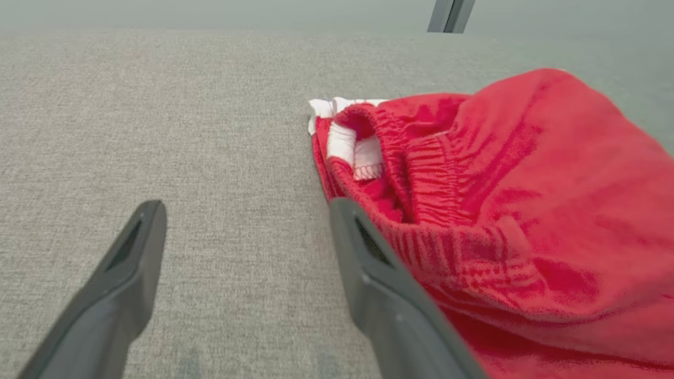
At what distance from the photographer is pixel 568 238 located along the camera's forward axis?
0.493ft

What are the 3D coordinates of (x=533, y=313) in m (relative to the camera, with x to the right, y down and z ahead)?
(0.050, 0.032, 0.118)

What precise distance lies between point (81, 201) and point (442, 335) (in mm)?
174

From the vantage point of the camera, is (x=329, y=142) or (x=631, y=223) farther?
(x=329, y=142)

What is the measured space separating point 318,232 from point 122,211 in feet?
0.30

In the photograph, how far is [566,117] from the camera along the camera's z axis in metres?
0.20

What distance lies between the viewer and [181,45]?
318mm

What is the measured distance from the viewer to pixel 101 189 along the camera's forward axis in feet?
0.60

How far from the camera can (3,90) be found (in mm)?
241

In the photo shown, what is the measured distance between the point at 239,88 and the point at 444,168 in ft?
0.51

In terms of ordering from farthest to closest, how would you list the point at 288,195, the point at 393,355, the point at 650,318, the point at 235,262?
the point at 288,195
the point at 235,262
the point at 650,318
the point at 393,355

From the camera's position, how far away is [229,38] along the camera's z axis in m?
0.34

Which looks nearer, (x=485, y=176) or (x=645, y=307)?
(x=645, y=307)

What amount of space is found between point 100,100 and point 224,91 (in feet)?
0.26

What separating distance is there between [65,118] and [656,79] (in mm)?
434

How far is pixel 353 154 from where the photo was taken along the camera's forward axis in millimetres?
194

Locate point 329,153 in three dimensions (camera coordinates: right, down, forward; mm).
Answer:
(-4, -16, 192)

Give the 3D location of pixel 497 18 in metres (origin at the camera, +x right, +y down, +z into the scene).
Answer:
(0.255, -0.278, 0.714)

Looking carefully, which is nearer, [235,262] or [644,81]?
[235,262]

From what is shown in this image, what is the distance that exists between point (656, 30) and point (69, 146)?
0.90m

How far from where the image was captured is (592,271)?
130 mm

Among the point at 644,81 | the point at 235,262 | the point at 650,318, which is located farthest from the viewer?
the point at 644,81

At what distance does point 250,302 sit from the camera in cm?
15.5
